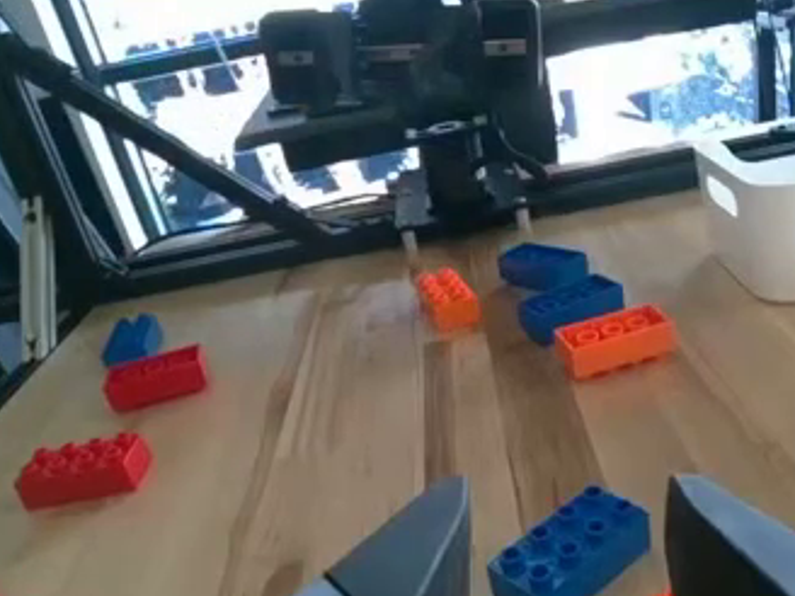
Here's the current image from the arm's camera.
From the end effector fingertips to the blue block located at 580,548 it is 0.206 m.
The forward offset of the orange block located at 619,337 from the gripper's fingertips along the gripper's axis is 0.343 m.
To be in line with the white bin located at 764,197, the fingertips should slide 0.147 m to the right.
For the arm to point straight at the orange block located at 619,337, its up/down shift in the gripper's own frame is 0.088 m down.
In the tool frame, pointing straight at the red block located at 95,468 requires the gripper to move down.
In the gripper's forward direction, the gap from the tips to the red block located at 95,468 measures 0.288 m.
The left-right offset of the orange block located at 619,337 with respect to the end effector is 0.056 m to the right.
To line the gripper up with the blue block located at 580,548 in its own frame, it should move 0.019 m to the right and 0.118 m down.
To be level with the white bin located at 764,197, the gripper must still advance 0.388 m.
